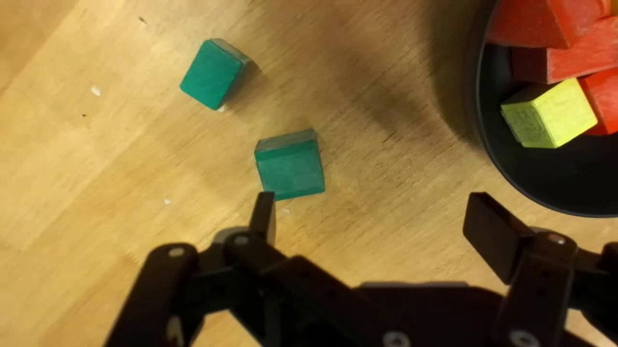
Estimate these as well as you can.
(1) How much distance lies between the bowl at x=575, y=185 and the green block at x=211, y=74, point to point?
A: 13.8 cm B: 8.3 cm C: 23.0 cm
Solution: C
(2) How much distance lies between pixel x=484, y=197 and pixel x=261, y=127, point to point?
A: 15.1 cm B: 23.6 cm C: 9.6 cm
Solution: A
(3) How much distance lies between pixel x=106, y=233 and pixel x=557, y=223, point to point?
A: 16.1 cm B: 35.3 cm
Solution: B
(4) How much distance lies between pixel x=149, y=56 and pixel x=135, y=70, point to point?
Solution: 1.4 cm
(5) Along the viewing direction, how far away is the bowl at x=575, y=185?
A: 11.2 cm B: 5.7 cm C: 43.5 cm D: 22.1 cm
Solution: D
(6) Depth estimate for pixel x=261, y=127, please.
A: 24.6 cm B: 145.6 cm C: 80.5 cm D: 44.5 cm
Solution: A
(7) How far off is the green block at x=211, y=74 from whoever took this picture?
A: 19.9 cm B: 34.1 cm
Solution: A
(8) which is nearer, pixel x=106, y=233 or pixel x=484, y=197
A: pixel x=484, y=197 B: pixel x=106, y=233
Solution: A
